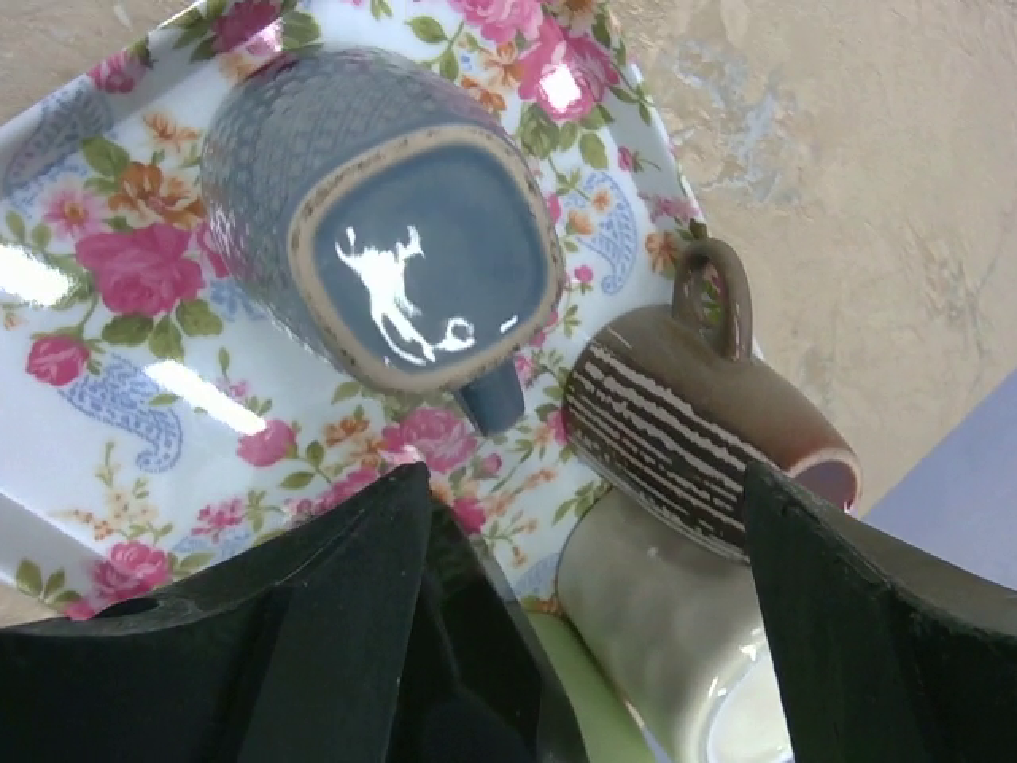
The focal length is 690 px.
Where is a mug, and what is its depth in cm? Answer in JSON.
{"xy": [679, 412], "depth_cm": 20.0}
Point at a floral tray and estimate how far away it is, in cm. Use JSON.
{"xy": [131, 429], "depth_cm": 18.2}
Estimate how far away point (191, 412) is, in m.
0.187
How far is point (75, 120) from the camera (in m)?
0.145
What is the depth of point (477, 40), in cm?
18.3
